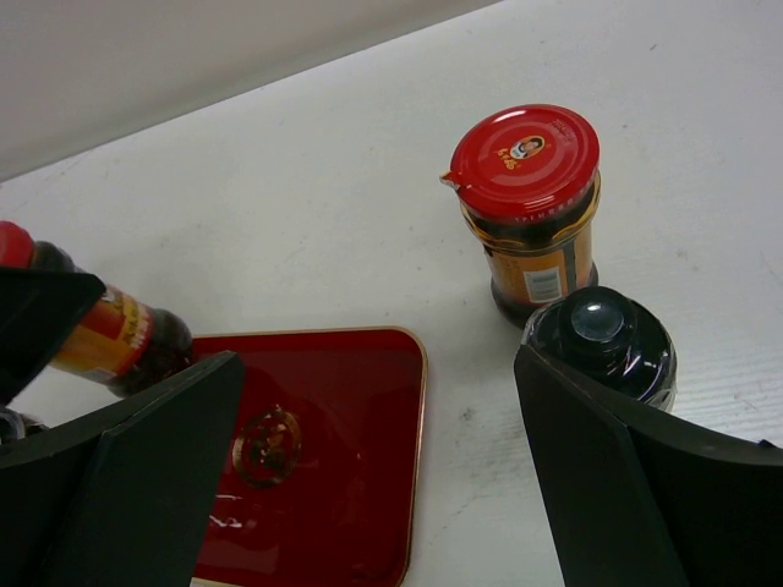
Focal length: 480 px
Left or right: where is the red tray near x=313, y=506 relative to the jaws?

Left.

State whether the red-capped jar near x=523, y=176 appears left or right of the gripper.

Right.

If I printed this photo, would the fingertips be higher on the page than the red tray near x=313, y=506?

Yes.

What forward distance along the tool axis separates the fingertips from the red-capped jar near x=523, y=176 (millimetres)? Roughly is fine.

Roughly 93 mm.

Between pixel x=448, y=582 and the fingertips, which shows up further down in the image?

Pixel x=448, y=582.

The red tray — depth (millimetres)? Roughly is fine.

Roughly 307 mm.

